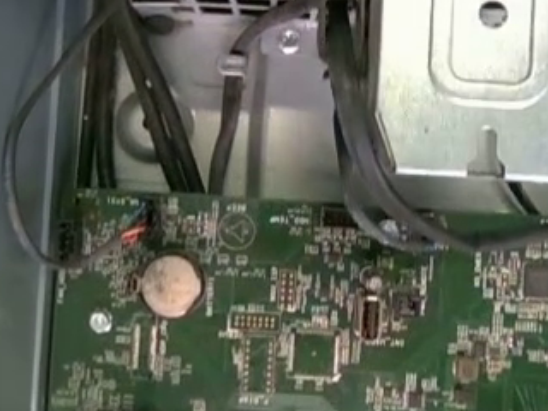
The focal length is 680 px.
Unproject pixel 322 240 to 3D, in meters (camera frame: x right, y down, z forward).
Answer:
(0.016, 0.011, 0.229)

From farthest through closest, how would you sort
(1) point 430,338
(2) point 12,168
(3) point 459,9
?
(1) point 430,338 > (2) point 12,168 > (3) point 459,9

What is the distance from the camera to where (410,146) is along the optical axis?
0.146 m

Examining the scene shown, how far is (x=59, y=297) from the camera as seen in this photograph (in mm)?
231

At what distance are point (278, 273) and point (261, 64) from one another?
74mm

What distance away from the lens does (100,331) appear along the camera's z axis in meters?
0.230

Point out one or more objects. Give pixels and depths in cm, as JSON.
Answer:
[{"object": "metal drive cage", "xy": [488, 7], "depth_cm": 14.8}]

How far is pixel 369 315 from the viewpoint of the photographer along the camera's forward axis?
217mm

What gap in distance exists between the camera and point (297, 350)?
230mm

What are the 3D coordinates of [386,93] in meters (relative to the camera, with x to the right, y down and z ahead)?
(0.024, -0.024, 0.146)

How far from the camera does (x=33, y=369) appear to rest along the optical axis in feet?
0.732

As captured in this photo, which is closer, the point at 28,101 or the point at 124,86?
the point at 28,101

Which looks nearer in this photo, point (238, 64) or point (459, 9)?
point (459, 9)

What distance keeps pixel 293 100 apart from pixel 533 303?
107 mm

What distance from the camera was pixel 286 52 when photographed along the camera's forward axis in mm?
238

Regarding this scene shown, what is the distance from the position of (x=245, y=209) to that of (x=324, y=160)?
0.115 ft

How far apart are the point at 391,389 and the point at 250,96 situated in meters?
0.112

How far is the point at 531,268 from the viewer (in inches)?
8.96
